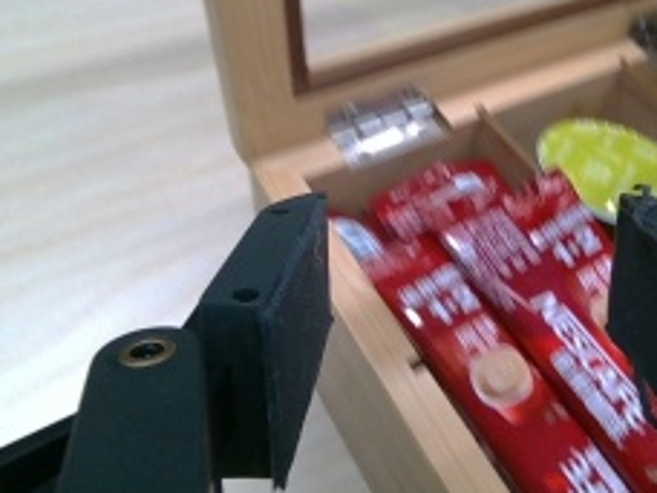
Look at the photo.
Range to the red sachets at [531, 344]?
15.4 centimeters.
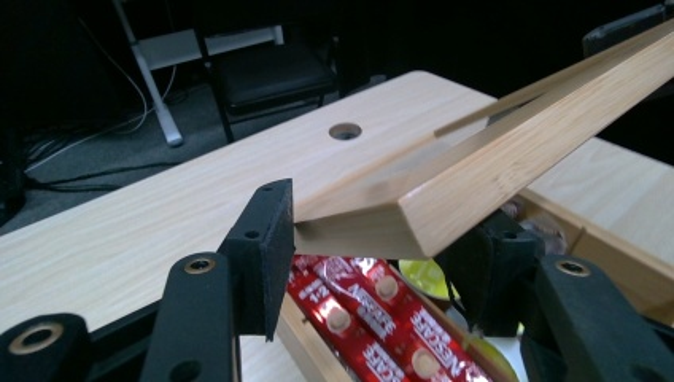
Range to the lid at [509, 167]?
8.2 centimeters.
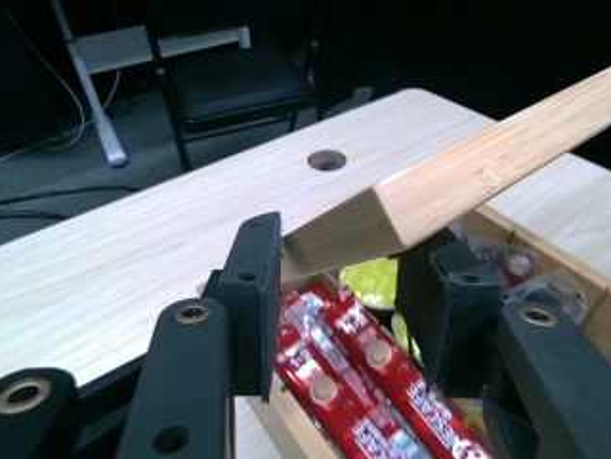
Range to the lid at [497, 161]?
8.4 centimeters.
